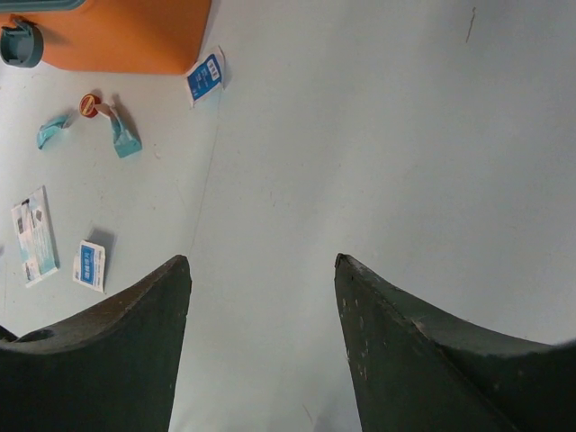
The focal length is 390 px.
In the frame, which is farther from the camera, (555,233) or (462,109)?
(462,109)

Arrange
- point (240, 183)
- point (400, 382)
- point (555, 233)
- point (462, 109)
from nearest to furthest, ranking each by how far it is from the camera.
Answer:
point (400, 382)
point (555, 233)
point (462, 109)
point (240, 183)

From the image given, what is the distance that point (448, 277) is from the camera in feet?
0.884

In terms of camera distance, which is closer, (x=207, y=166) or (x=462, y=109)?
(x=462, y=109)

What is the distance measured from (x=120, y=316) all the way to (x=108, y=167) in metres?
0.362

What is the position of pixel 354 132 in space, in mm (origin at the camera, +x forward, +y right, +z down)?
(306, 51, -65)

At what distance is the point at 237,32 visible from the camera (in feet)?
1.176

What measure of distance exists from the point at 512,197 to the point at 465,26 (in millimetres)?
127

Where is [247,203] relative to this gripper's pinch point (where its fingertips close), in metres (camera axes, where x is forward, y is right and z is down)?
(0.185, -0.025, -0.028)

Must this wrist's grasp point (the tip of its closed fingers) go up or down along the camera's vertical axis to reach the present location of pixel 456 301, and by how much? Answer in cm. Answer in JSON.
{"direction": "down", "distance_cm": 4.0}

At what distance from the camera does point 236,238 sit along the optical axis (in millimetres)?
335

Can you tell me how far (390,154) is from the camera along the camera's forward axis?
0.294m

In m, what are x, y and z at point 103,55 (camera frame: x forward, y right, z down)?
(0.369, -0.182, -0.158)

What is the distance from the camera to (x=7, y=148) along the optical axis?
0.476 m

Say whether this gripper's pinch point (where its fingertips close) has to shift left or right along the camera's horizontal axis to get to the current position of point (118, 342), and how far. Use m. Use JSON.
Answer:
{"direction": "left", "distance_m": 0.023}

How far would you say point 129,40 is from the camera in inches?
12.90

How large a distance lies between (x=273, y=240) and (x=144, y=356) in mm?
234

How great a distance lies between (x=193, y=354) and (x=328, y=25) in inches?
12.02

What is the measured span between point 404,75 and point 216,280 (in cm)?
22.5

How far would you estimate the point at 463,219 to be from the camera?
10.66 inches

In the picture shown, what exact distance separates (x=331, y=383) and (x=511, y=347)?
0.817 feet

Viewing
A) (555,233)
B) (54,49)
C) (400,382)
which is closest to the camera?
(400,382)

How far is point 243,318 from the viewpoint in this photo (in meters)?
0.324

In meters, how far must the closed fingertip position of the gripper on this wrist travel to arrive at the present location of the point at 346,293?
0.036

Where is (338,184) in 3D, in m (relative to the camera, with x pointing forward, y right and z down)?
(0.306, 0.039, -0.024)

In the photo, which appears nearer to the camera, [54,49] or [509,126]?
[509,126]

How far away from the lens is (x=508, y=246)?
25.9 centimetres
